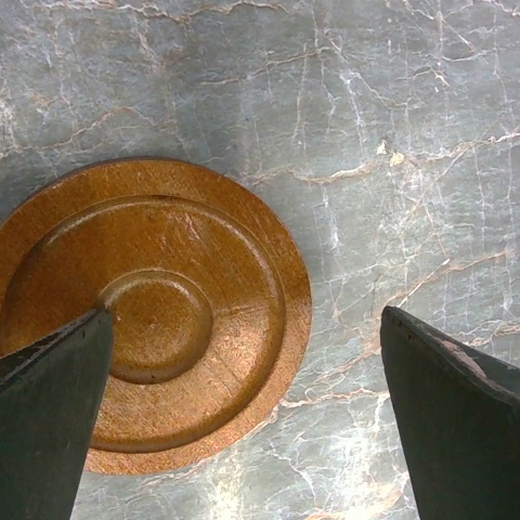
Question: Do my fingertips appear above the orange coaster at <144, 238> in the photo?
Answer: No.

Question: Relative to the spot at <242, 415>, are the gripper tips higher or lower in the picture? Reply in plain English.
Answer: The gripper tips are higher in the picture.

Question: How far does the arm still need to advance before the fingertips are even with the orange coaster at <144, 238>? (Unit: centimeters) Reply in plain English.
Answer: Approximately 1.7 centimetres.

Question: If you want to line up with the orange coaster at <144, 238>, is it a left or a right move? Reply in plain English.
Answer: Should be left.

